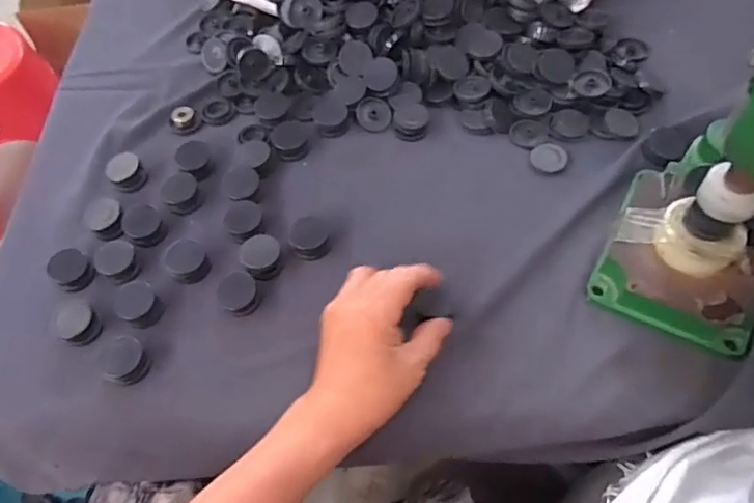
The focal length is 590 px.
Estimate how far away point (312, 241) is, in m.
0.489
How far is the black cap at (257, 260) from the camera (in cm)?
49.2
